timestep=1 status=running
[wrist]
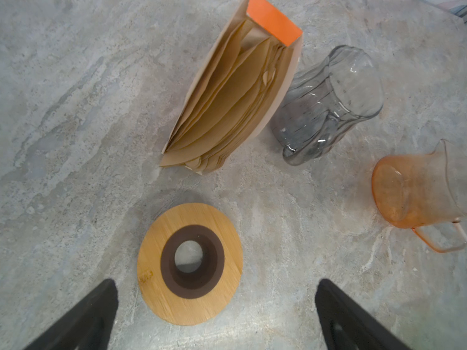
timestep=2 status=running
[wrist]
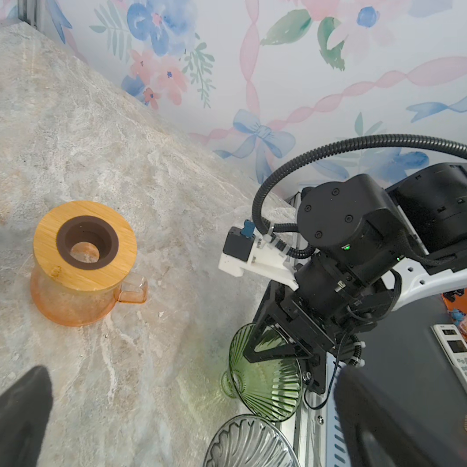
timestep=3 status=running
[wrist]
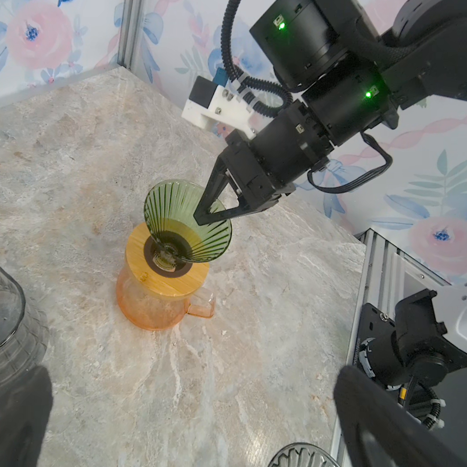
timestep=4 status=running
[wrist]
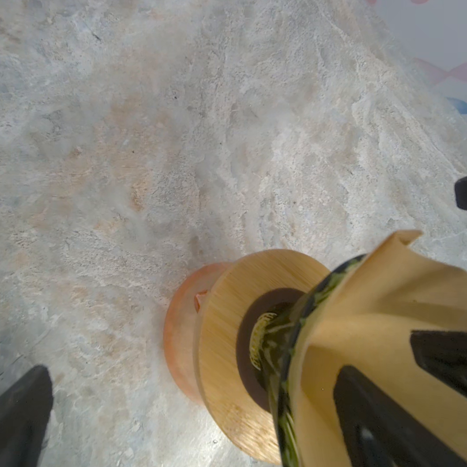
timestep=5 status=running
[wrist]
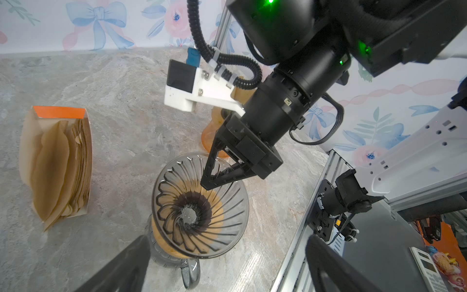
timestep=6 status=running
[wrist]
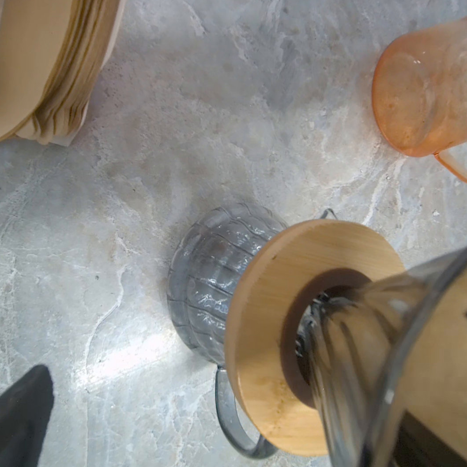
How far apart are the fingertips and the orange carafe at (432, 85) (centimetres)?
26.4 centimeters
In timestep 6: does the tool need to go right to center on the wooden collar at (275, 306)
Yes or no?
Yes
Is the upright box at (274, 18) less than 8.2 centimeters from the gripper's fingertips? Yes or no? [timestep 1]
No
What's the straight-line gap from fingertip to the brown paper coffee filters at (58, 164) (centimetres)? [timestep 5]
28.1 centimeters
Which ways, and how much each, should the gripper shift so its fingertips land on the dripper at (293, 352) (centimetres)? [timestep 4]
Right by 3.0 centimeters; up by 1.0 centimeters; forward by 0.1 centimeters
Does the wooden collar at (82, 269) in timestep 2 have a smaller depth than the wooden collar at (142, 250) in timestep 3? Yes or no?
Yes
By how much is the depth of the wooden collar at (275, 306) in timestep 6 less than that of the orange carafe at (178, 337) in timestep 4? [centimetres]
9.5 centimeters
